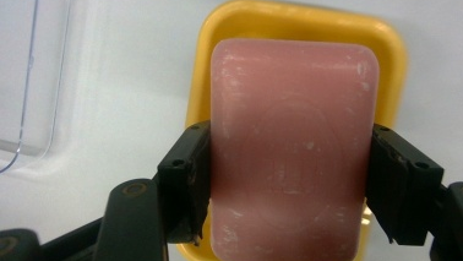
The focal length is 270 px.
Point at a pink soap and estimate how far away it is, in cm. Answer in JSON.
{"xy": [294, 87], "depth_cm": 7.0}
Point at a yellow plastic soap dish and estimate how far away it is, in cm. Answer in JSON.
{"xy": [248, 17], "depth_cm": 11.9}
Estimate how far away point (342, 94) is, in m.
0.07
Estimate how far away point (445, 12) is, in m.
0.14
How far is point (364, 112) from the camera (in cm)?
7.2
